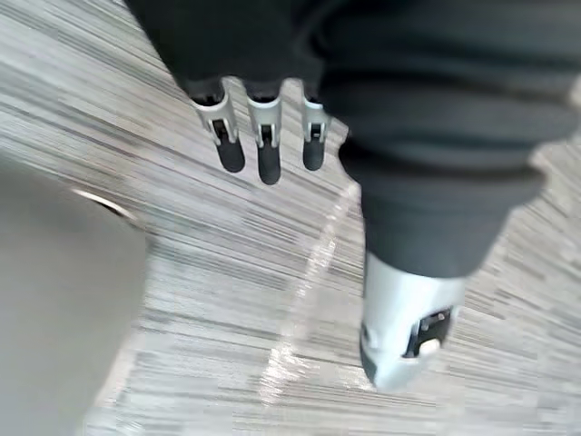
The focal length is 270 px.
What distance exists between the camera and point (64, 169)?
41.5 cm

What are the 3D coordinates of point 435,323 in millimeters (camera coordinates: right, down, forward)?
(41, 30, 84)

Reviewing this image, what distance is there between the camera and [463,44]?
4.2 cm

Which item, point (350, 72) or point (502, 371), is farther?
point (502, 371)

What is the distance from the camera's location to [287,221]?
0.575 meters

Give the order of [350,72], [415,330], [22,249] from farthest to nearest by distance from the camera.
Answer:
1. [22,249]
2. [415,330]
3. [350,72]

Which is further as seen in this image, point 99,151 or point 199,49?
point 99,151

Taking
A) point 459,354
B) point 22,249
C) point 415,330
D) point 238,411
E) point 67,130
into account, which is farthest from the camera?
point 459,354

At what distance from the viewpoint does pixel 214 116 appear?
0.443ft

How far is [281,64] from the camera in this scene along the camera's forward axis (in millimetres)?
65

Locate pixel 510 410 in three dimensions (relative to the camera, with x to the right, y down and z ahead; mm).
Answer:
(731, 636, 951)

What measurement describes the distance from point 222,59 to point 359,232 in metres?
0.615

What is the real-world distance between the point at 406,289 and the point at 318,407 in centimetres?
66.8

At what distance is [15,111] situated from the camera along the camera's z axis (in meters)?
0.391

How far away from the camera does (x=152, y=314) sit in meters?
0.467

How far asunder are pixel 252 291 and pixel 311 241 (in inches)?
6.41

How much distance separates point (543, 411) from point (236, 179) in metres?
1.428

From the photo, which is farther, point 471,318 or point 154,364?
point 471,318

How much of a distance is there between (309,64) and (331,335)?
2.093 ft

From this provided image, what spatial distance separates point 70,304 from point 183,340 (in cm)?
32.3

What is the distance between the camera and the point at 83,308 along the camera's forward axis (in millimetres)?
214

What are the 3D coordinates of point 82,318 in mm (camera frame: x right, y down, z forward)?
(-168, 71, 213)

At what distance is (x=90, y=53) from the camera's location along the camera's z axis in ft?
1.404
